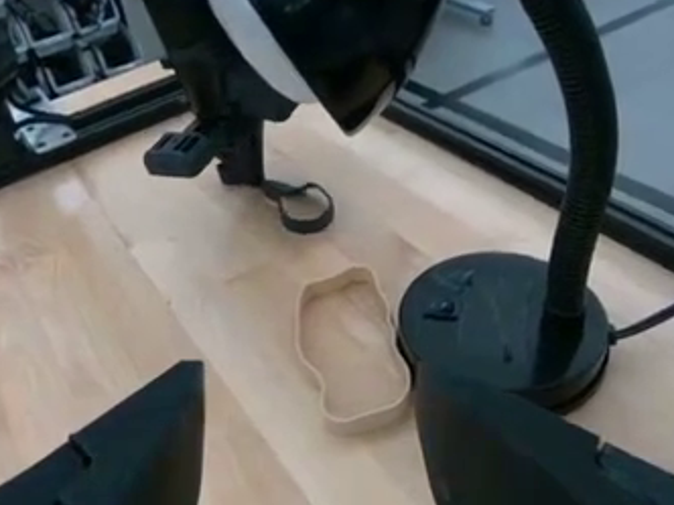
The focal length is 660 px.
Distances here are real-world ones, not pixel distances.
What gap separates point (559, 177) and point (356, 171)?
0.173 meters

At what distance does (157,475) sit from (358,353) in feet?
1.239

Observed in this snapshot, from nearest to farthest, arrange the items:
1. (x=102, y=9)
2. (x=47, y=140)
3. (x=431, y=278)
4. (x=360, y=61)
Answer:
(x=360, y=61)
(x=431, y=278)
(x=47, y=140)
(x=102, y=9)

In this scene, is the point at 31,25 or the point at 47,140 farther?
the point at 31,25

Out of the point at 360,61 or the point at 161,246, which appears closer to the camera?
the point at 360,61

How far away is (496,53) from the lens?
274.8 cm

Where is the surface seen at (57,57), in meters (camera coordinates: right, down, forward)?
(-0.943, -0.661, 2.126)

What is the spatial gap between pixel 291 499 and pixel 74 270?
0.980 feet

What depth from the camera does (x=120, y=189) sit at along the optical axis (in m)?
0.638

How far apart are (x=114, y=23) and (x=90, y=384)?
6.610ft

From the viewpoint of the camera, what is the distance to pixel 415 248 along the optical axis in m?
0.526

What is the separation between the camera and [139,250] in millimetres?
558

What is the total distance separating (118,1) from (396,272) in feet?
6.561

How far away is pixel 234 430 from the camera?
40.3 cm

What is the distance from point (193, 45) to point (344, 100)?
278mm

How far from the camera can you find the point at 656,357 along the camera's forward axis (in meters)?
0.423

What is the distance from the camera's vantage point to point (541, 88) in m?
2.484

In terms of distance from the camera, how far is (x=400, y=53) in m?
0.269

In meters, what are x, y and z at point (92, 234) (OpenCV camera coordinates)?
(-0.227, -0.017, 0.584)

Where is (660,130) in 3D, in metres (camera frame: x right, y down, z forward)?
(0.989, -0.375, 2.194)

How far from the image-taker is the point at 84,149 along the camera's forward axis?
705mm

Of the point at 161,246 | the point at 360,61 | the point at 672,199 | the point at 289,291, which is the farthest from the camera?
the point at 672,199

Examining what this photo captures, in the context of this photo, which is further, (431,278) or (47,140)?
(47,140)
